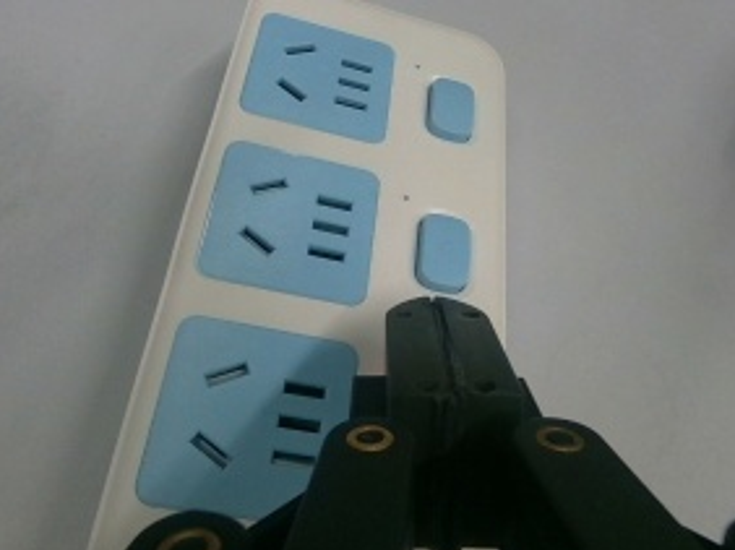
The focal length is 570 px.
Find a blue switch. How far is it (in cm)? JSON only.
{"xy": [452, 100], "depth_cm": 14.0}
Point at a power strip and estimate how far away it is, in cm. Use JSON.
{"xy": [345, 217], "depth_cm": 12.0}
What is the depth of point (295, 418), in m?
0.101
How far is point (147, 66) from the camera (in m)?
0.160
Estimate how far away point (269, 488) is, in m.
0.095
